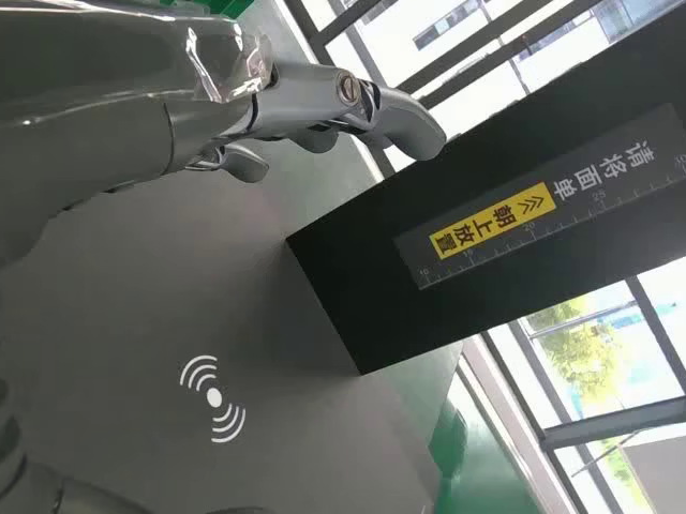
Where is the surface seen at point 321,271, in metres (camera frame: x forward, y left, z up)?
(0.416, 0.020, -0.013)

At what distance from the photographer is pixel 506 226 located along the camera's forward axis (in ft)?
1.11

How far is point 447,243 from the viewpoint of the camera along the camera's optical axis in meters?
0.36

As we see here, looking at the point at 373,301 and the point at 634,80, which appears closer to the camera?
the point at 634,80

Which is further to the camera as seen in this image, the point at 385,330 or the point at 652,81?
the point at 385,330

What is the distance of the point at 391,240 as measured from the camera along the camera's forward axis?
1.246 feet

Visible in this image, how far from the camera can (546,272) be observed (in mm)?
334

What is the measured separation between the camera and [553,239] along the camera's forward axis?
0.33 metres

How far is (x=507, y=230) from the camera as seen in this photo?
34.0 cm

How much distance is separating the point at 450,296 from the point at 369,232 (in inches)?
3.27

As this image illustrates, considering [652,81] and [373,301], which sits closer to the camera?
[652,81]

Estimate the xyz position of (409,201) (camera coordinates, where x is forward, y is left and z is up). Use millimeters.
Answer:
(368, -52, 43)

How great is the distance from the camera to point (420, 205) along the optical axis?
0.36 meters

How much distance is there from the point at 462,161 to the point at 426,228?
57 millimetres

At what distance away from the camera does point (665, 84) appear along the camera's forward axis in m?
0.28

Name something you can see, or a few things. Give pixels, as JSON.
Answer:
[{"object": "plate", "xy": [168, 312]}]

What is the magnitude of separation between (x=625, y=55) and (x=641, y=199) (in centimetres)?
8.9

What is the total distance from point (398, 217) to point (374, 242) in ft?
0.10
